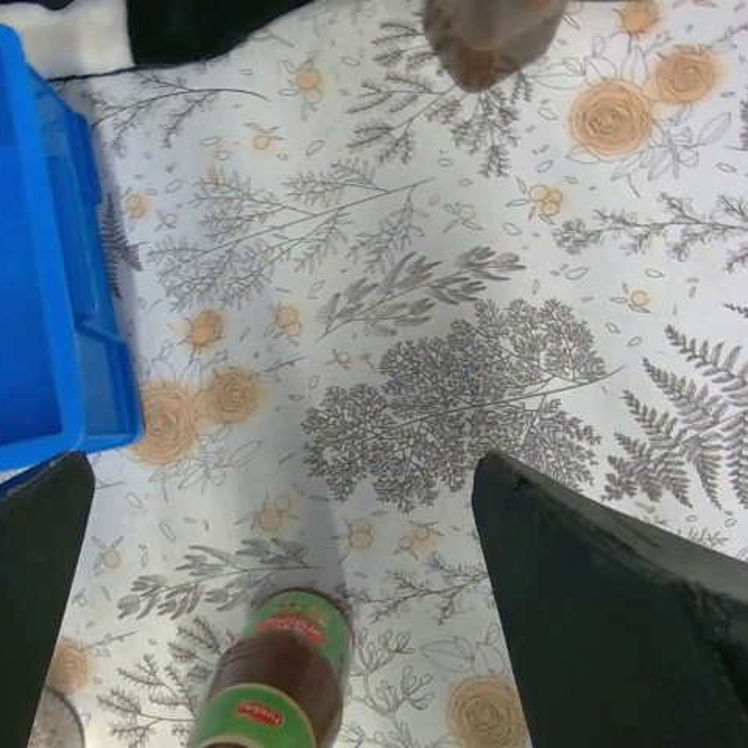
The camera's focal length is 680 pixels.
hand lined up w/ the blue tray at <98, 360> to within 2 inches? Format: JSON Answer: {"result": false}
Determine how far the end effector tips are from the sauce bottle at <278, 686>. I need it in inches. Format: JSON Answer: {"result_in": 4.2}
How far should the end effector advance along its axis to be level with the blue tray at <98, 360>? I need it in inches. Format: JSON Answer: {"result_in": 5.3}
